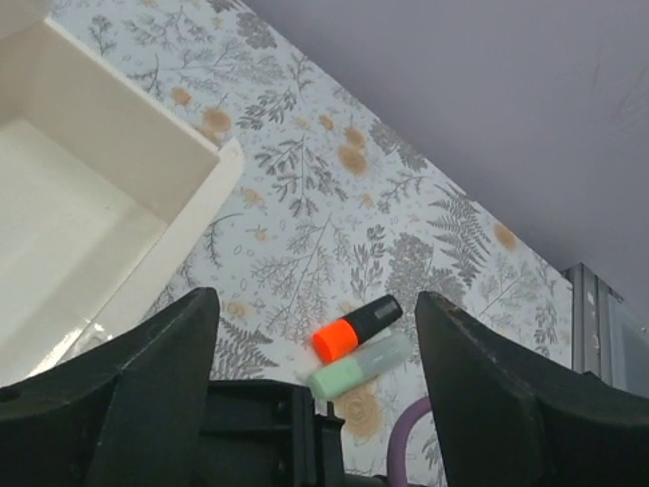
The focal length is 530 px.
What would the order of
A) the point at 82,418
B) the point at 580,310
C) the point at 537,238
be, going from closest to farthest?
1. the point at 82,418
2. the point at 580,310
3. the point at 537,238

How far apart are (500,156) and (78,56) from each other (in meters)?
0.55

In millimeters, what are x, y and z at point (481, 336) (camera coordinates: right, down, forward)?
(31, 19, 104)

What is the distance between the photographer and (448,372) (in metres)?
0.12

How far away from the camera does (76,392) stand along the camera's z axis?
0.07 metres

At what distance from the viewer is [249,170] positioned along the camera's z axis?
485mm

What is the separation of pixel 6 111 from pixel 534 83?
0.55 meters

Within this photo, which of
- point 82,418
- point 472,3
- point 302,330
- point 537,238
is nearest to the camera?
point 82,418

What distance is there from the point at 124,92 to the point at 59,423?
0.744ft

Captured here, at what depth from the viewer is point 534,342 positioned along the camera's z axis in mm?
590

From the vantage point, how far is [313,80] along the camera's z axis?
2.057ft

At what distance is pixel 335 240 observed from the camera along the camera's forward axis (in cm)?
49.9

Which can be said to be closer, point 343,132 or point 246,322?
point 246,322

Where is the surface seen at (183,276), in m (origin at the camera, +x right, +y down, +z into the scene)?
(-0.104, 0.025, 0.387)

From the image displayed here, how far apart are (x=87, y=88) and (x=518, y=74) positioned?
508 millimetres

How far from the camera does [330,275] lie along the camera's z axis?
47.1 centimetres

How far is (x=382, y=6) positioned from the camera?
24.21 inches

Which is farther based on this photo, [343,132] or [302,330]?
[343,132]

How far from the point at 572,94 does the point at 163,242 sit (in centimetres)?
55.2

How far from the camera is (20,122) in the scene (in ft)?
0.93

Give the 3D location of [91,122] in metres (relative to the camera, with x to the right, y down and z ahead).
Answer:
(-0.123, -0.064, 0.273)

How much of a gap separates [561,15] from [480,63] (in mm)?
98

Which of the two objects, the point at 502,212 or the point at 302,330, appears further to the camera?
the point at 502,212
